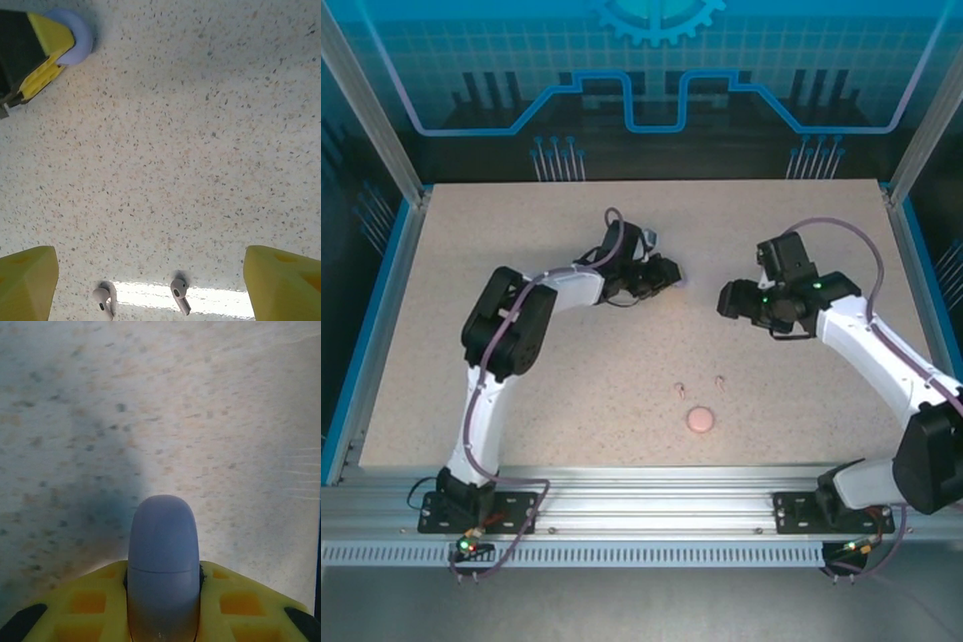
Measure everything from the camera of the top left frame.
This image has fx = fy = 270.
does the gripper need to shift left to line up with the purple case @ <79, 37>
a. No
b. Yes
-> b
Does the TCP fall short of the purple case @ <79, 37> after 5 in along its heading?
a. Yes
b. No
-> a
